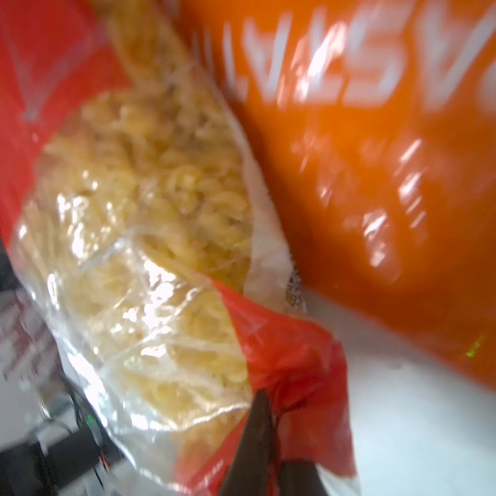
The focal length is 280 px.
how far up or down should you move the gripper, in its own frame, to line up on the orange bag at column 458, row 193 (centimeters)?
It's 6.6 centimeters up.

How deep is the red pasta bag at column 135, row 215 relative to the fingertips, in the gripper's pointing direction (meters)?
Roughly 0.018 meters.

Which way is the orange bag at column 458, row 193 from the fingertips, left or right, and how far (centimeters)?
It's 4.8 centimeters right.

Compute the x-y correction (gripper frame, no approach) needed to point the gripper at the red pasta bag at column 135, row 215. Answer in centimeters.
Move 4.1 centimeters left and 5.7 centimeters up.

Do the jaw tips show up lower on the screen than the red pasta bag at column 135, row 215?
Yes.

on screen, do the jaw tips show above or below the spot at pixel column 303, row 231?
The jaw tips appear below the spot at pixel column 303, row 231 in the image.

